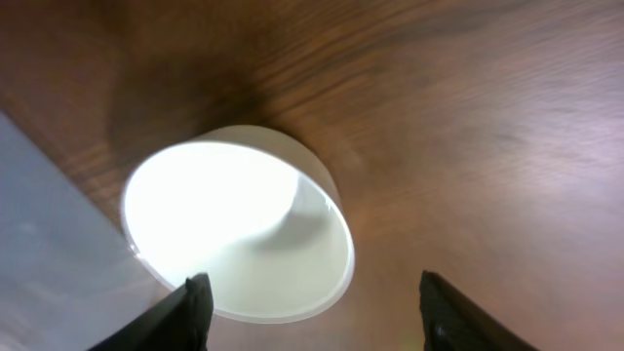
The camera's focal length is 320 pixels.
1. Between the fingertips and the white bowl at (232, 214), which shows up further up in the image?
The white bowl at (232, 214) is further up in the image.
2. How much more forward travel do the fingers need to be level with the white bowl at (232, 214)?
Close to 10.2 cm.
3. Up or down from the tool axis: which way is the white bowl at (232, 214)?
It's down in the gripper's frame.
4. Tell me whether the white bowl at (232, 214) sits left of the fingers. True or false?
True
